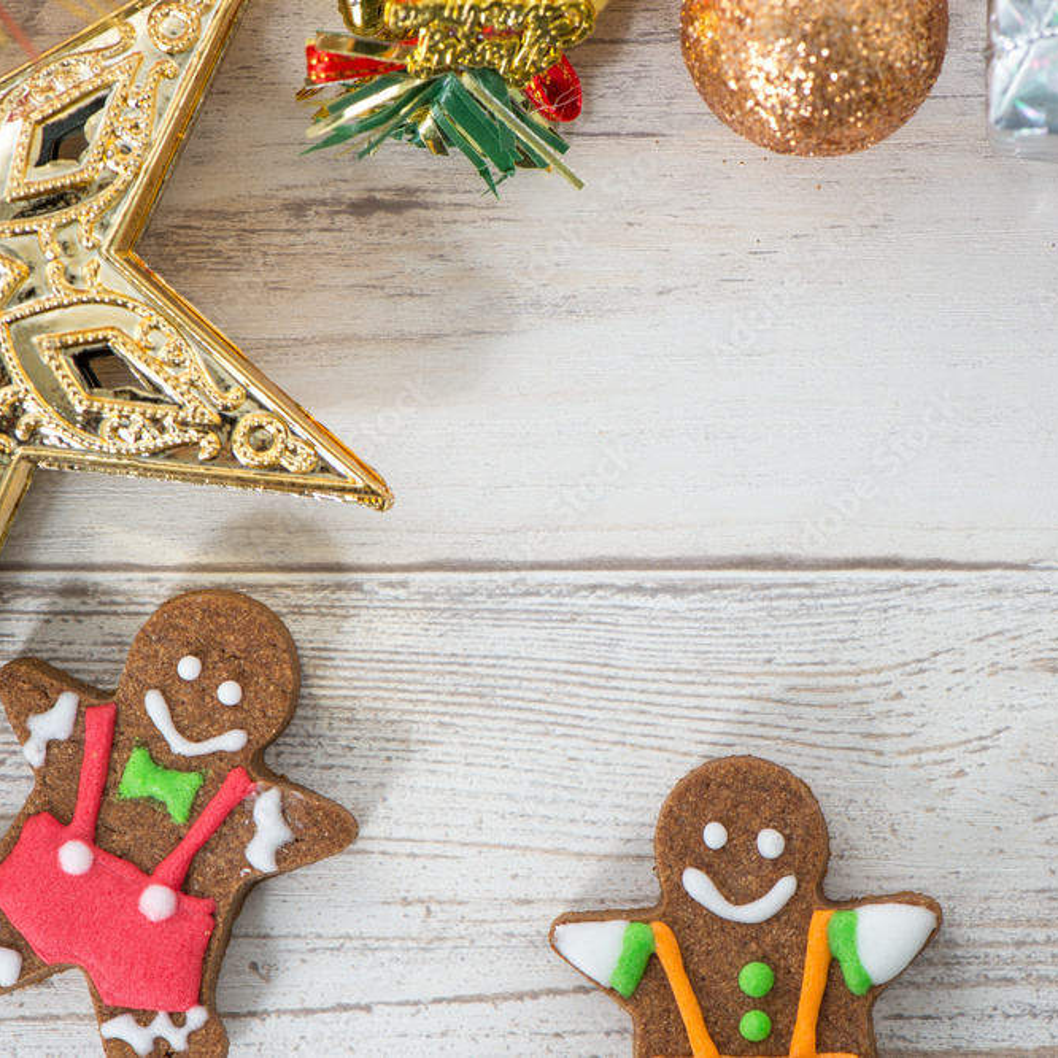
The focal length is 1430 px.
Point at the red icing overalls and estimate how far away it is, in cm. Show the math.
Pixel: (111, 893)
Opposite edges: (86, 712), (166, 1011)
Apparent size = √((166 - 86)² + (1011 - 712)²) = 310 px
True size ≈ 4.4 cm
Distance from the camera = focal length · true size / apparent size = 1430 · 4.4 / 310 = 20.3 cm
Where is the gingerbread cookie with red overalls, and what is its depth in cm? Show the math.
Pixel: (142, 826)
Opposite edges: (34, 982), (253, 601)
Apparent size = √((253 - 34)² + (982 - 601)²) = 439 px
True size ≈ 6.3 cm
Distance from the camera = focal length · true size / apparent size = 1430 · 6.3 / 439 = 20.5 cm
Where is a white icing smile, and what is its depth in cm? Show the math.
Pixel: (737, 911)
Opposite edges: (685, 890), (788, 903)
Apparent size = √((788 - 685)² + (903 - 890)²) = 104 px
True size ≈ 1.5 cm
Distance from the camera = focal length · true size / apparent size = 1430 · 1.5 / 104 = 20.6 cm
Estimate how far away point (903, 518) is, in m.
0.211
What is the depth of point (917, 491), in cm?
21.1
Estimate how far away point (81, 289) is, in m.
0.190
